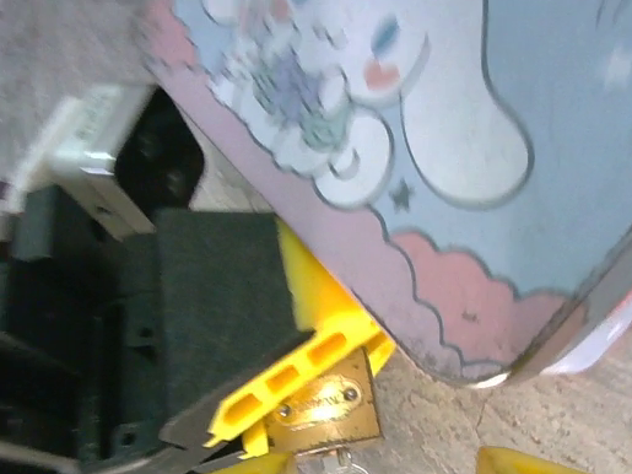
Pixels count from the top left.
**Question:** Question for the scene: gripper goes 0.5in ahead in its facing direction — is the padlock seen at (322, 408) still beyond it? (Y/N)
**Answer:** Y

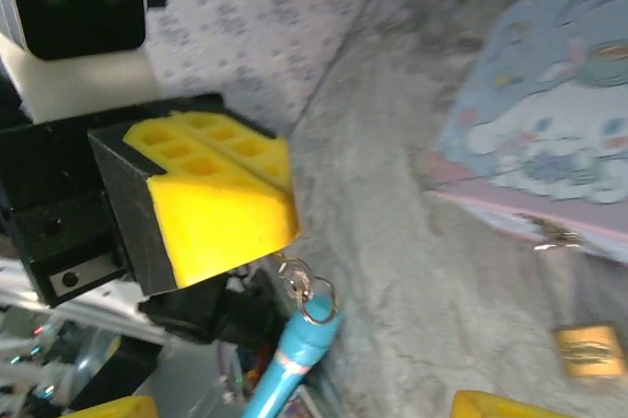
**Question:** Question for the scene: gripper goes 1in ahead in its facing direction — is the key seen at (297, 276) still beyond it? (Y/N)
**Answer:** Y

